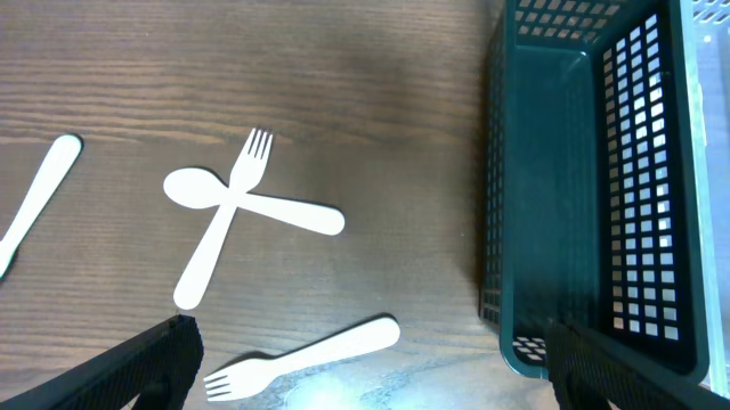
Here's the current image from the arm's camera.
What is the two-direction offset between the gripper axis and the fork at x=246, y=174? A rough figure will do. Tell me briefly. Move 106 mm left and 46 mm down.
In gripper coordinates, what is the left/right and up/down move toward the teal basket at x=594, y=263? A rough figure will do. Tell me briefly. It's 197 mm right and 112 mm down.
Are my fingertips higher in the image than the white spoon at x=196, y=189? No.
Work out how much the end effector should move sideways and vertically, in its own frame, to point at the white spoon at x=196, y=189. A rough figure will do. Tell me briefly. It's 148 mm left and 56 mm down.
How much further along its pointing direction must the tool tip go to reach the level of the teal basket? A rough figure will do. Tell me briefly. Roughly 193 mm.
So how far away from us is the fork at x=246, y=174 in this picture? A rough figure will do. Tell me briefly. Looks like 325 mm.
